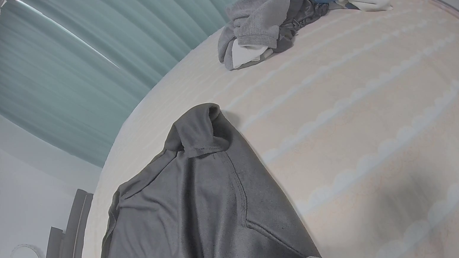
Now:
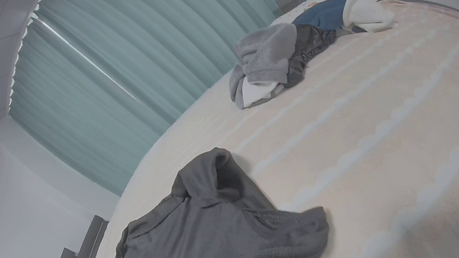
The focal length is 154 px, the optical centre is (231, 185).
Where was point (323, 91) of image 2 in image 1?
[309, 58]
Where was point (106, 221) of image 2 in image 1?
[90, 194]
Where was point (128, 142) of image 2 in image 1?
[107, 109]
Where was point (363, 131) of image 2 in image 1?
[340, 95]
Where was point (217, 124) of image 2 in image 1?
[205, 84]
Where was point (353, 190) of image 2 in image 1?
[327, 139]
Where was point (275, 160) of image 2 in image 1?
[262, 116]
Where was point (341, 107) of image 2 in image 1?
[323, 74]
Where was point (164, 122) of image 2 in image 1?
[145, 85]
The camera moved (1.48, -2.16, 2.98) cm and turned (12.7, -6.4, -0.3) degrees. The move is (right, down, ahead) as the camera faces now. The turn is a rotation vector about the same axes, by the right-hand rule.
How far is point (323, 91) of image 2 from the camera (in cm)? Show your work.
Same point in image 1: (309, 58)
Lens distortion: too large to triangulate
Depth: about 20.0 cm
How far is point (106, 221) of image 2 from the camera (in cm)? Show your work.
Same point in image 1: (90, 194)
Lens distortion: too large to triangulate
Depth: about 193.0 cm
